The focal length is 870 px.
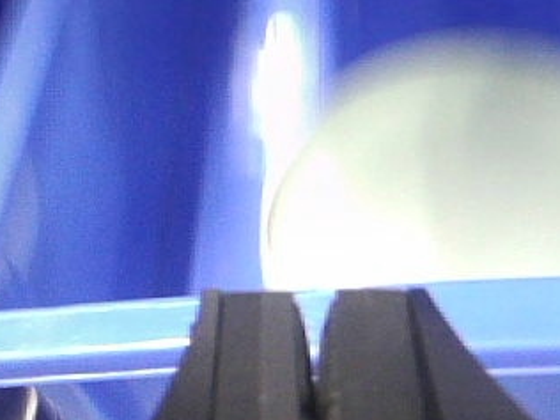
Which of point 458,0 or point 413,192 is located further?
point 458,0

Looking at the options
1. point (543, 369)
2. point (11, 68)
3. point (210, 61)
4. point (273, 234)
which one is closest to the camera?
point (543, 369)

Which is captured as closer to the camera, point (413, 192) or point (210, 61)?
point (413, 192)

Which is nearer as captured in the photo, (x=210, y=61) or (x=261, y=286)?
(x=261, y=286)

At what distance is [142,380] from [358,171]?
7.28 inches

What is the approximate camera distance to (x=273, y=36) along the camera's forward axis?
557 mm

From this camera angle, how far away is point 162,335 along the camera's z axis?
0.256m

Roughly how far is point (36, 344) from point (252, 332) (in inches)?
6.85

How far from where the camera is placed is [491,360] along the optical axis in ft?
0.803

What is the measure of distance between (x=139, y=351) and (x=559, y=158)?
0.862 feet

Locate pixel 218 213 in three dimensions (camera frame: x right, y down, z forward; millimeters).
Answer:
(-33, 2, 479)

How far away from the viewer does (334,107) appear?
1.561 feet

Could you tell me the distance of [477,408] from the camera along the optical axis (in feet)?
0.276

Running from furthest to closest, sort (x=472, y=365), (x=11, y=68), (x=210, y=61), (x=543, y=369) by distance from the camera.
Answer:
(x=210, y=61), (x=11, y=68), (x=543, y=369), (x=472, y=365)

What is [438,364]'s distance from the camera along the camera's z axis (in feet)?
0.304

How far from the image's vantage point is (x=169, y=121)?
0.498 meters

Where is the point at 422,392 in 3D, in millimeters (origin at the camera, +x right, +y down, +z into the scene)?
(14, 18, 91)

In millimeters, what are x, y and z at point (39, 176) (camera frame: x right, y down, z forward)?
(-90, -13, 335)

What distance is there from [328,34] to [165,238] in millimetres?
180

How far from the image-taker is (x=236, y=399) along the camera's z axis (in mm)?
90

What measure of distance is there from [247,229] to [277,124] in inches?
2.84

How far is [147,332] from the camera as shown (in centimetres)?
25.7

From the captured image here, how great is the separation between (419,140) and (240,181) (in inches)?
4.15
